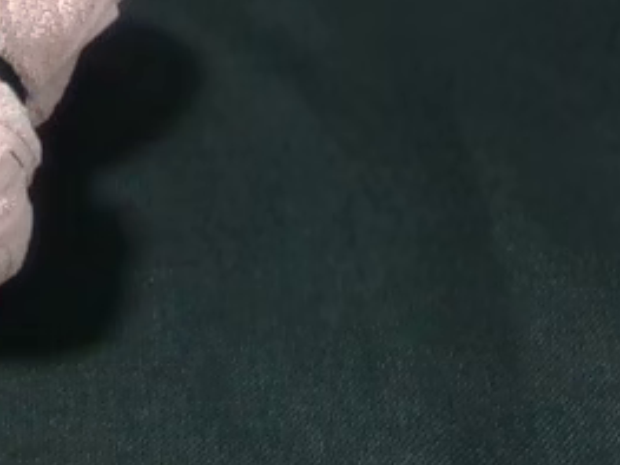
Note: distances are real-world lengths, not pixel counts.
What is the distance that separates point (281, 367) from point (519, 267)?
0.317ft

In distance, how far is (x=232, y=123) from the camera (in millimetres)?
567

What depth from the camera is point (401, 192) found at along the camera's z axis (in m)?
0.541

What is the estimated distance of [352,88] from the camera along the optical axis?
58.2cm

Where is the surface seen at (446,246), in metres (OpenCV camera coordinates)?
(0.050, 0.005, 0.522)

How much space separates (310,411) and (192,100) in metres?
0.161

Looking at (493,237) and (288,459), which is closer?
(288,459)

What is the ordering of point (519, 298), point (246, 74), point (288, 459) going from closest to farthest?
point (288, 459), point (519, 298), point (246, 74)

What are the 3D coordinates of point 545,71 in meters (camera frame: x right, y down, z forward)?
(0.097, -0.066, 0.591)

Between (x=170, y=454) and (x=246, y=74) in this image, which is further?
(x=246, y=74)

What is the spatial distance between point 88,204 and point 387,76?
0.136m

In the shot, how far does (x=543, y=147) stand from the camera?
559 mm

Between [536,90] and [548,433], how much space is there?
0.171 m

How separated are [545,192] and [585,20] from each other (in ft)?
0.357

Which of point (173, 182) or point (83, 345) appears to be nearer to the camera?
point (83, 345)

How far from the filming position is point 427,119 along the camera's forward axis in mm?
569

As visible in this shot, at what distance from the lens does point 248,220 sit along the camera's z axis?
53.0 centimetres

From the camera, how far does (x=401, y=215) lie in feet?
1.747

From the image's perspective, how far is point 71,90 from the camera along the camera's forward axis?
22.82 inches

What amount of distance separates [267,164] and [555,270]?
0.387 ft

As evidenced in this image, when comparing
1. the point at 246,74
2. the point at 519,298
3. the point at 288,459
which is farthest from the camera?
the point at 246,74

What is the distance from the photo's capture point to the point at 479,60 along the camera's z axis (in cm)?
59.5

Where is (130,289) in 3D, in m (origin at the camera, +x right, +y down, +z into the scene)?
(-0.063, 0.020, 0.507)
